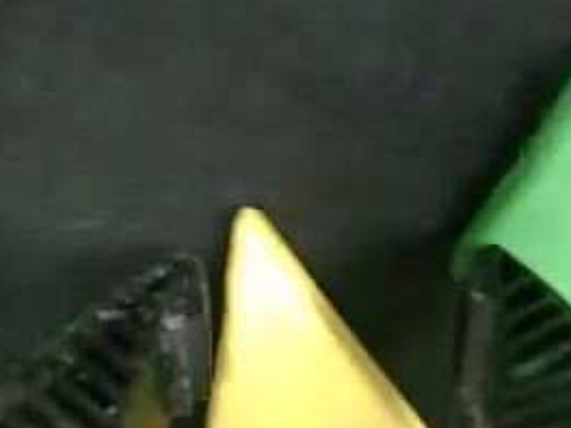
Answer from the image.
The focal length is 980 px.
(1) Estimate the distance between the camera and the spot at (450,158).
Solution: 0.118 metres
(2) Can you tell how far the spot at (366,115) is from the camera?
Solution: 0.114 metres
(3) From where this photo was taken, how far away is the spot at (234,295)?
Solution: 0.116 metres
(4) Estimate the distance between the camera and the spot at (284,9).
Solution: 0.107 metres
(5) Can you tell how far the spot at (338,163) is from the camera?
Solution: 0.117 metres
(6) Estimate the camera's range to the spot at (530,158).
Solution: 0.112 metres
